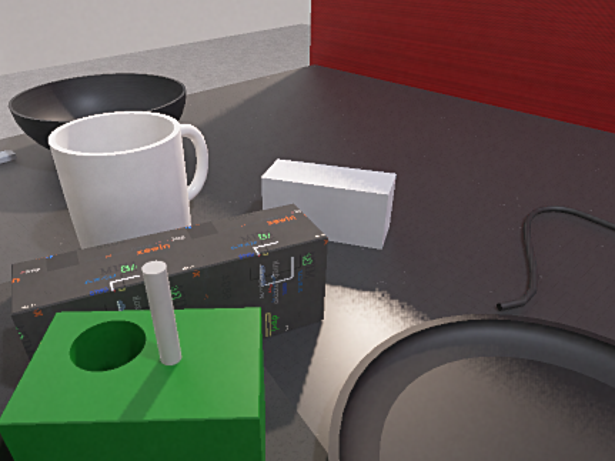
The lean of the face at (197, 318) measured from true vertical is 90°.
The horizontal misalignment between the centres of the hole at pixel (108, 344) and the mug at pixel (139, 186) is 190 mm.
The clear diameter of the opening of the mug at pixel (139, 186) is 81 mm.
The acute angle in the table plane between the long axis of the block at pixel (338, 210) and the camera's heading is 74°.
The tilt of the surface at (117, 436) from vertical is 0°.
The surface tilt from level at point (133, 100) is 55°.
